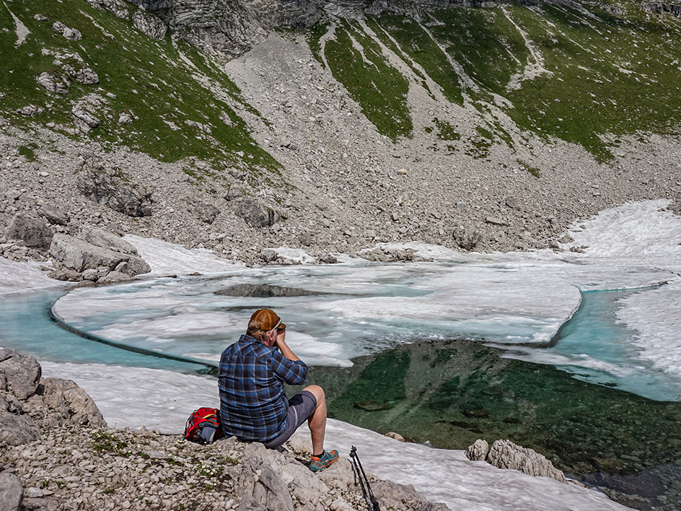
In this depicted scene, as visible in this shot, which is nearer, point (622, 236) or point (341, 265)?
point (341, 265)

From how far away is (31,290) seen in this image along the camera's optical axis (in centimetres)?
2309

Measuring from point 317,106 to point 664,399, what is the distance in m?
66.6

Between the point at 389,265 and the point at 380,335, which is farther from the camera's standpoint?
the point at 389,265

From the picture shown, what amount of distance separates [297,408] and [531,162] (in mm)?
71779

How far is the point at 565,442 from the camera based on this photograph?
8.33 metres

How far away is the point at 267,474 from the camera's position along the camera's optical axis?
15.4 ft

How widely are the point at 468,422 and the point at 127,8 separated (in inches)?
3299

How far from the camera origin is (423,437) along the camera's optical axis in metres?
8.60

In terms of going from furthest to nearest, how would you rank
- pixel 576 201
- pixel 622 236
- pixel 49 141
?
pixel 576 201 → pixel 622 236 → pixel 49 141

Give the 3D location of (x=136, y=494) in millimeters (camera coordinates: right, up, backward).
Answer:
(-2123, -2491, -4271)

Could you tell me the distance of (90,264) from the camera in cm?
2741

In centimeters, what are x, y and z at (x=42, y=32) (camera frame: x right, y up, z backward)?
(-3868, 2895, -5378)

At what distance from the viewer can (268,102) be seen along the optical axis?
221 ft

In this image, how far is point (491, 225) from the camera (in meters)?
49.9

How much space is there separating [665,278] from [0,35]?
72.9 meters

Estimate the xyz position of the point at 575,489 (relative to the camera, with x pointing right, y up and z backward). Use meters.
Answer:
(3.67, -3.66, -6.36)

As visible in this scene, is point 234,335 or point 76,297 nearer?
point 234,335

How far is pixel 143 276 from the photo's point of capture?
2858 centimetres

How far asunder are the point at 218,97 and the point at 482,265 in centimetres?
4851

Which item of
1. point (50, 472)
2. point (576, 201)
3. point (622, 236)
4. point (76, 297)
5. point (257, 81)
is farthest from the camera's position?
point (257, 81)

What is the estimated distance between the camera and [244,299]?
21.8 metres

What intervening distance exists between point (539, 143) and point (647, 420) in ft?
243
